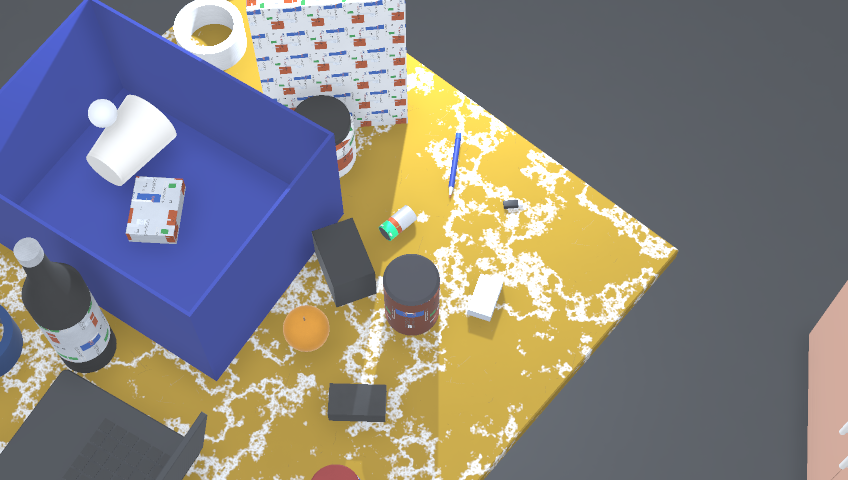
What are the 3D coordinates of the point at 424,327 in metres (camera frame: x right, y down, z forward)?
(0.001, 0.117, 1.723)

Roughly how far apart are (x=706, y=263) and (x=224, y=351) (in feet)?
4.379

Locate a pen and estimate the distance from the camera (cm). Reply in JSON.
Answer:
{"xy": [454, 162], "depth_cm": 185.3}

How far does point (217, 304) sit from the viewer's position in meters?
1.574

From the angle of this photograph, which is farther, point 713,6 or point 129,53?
point 713,6

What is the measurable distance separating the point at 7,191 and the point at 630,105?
1525 mm

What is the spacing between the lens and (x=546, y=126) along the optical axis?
2.850 meters

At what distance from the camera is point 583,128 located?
9.343ft

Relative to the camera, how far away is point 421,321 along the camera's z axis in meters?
1.699

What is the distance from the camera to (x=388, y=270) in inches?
65.53

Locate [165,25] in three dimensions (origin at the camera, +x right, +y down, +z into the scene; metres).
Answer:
(-0.598, -0.496, 2.971)

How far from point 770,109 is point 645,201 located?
37.8 centimetres

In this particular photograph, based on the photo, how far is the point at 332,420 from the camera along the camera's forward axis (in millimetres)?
1688

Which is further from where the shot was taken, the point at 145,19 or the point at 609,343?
the point at 145,19

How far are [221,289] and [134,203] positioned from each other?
12.13 inches

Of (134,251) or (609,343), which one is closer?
(134,251)

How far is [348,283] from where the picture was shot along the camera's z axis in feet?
5.599

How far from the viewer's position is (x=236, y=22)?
6.279 ft
